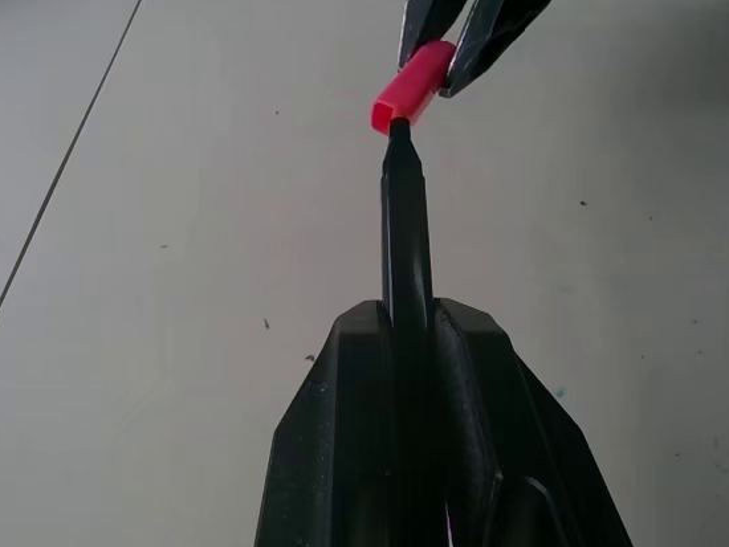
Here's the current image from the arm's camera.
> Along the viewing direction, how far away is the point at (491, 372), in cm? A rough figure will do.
7 cm
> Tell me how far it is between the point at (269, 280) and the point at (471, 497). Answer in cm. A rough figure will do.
14 cm
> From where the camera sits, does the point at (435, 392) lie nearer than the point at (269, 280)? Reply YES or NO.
YES
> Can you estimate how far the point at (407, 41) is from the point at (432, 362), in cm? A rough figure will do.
8 cm
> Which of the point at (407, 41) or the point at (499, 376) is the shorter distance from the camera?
the point at (499, 376)
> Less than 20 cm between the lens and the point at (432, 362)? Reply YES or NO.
YES
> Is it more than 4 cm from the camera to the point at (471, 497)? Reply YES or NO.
YES
